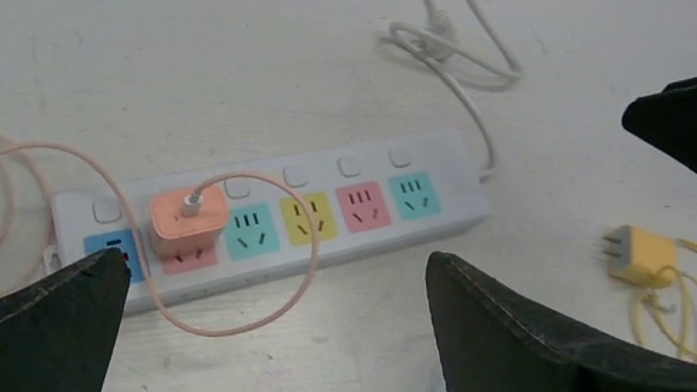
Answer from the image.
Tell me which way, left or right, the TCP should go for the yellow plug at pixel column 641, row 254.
right
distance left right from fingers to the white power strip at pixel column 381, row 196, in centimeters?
6.6 centimeters right
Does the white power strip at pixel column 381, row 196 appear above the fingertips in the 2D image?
yes
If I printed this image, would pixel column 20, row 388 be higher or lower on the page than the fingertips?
lower
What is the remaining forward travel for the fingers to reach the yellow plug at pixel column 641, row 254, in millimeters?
168 millimeters
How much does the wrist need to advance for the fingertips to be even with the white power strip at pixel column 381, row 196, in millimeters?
172 millimeters
